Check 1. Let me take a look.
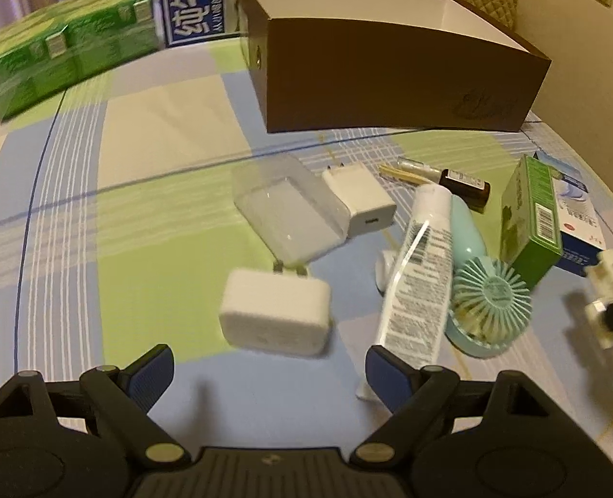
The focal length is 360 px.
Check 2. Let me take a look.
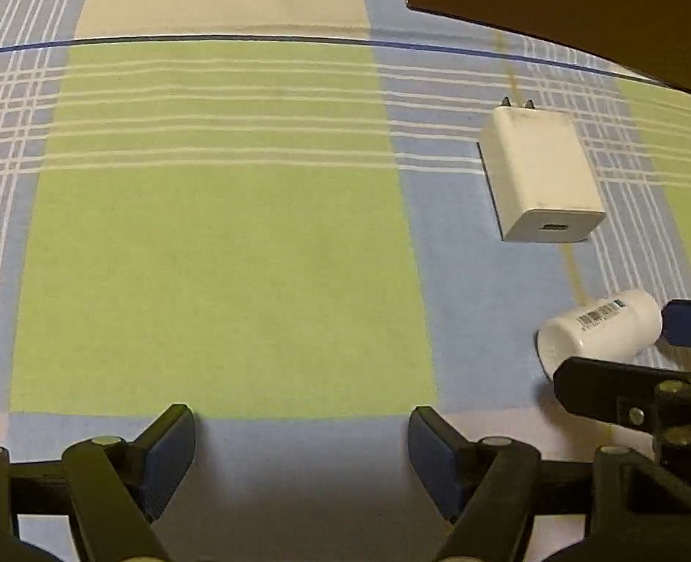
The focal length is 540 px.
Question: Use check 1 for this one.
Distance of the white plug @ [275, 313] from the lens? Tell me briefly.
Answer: About 175 mm.

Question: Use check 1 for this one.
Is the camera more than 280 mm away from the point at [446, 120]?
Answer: yes

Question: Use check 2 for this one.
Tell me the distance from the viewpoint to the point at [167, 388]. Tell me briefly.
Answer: I'd estimate 170 mm.

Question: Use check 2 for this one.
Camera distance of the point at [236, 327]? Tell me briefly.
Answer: Around 183 mm.

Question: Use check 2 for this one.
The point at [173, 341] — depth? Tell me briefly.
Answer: 177 mm, roughly.

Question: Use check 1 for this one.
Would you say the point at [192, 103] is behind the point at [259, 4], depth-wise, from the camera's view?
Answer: yes

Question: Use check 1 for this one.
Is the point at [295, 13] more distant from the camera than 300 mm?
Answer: yes

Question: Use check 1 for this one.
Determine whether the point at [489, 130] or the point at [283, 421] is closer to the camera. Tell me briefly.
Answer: The closer one is the point at [283, 421].

